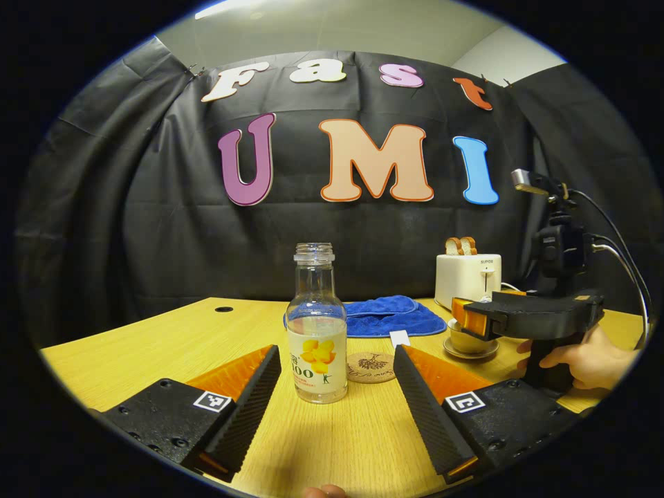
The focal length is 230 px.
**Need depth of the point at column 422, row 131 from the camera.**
60.7 centimetres

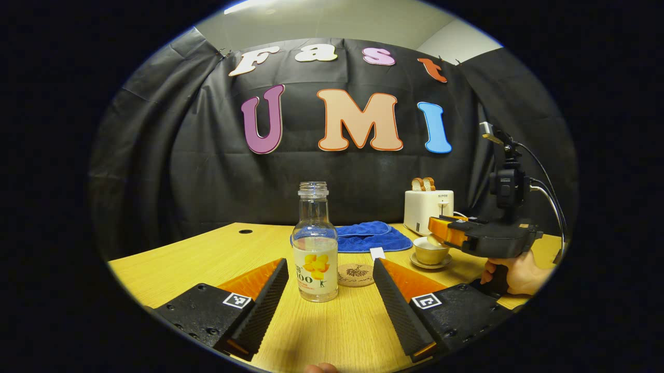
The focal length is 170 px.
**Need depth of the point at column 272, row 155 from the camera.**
62.9 centimetres

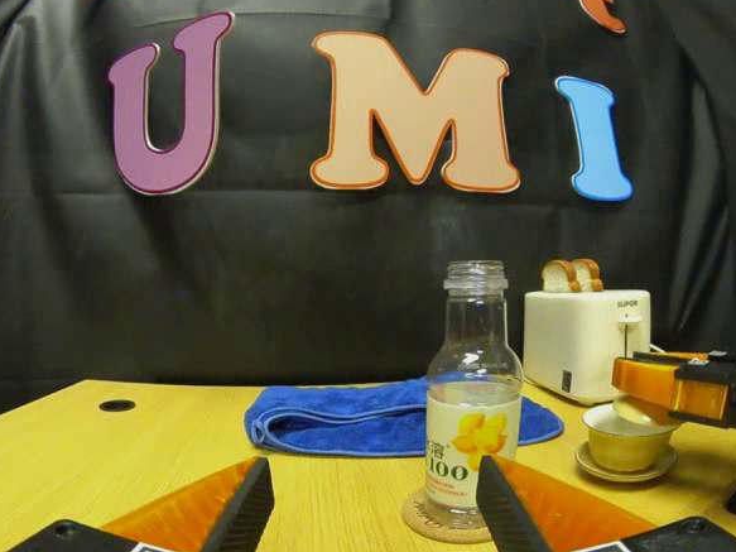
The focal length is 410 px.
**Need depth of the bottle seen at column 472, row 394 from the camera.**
21.1 centimetres

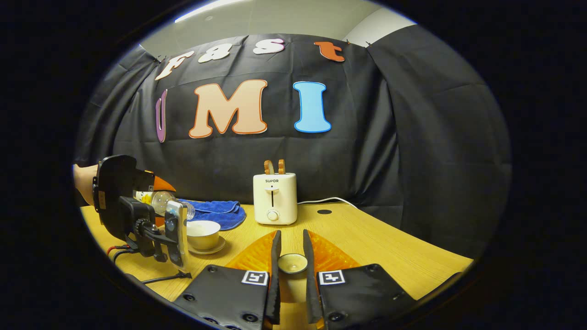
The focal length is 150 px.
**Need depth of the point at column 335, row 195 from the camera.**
68.5 centimetres

